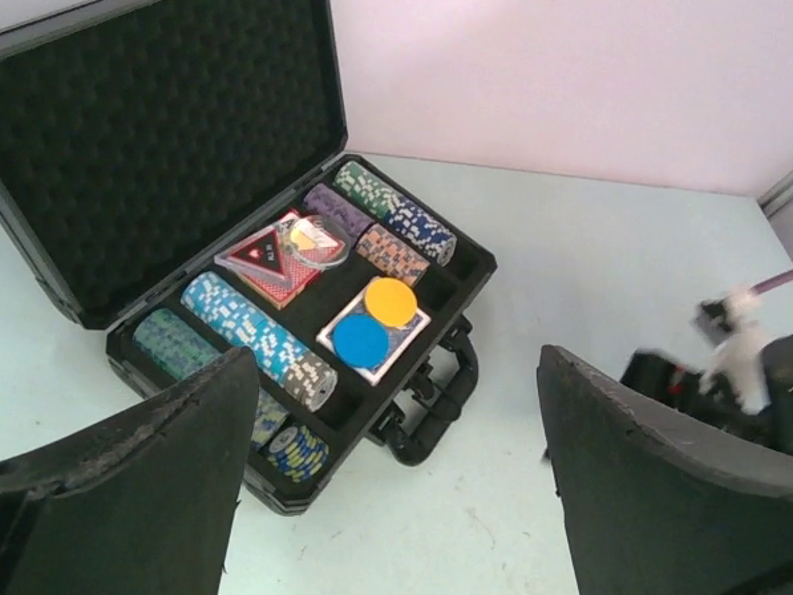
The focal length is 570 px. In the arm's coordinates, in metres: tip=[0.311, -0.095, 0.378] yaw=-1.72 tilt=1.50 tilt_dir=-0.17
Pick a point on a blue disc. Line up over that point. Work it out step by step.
Blue disc: pixel (359, 332)
Spot straight below the gripper: (266, 579)
Gap right in the image ≈ 0.050 m
Gap up in the image ≈ 0.188 m
Image right, in the arm's axes = (cos(yaw), sin(yaw)) = (cos(-1.72), sin(-1.72)) = (-0.149, -0.989)
Image up, in the arm's axes = (-sin(yaw), cos(yaw)) = (0.989, -0.149)
Move = gap right × image right + gap up × image up = 0.050 × (-0.149, -0.989) + 0.188 × (0.989, -0.149) = (0.178, -0.077) m
Goal = tip + move = (0.311, -0.095) + (0.178, -0.077) = (0.489, -0.172) m
Length of the move = √(0.178² + (-0.077)²) = 0.194 m
Already lined up (within 0.02 m)? 0.194 ≥ 0.02, so no
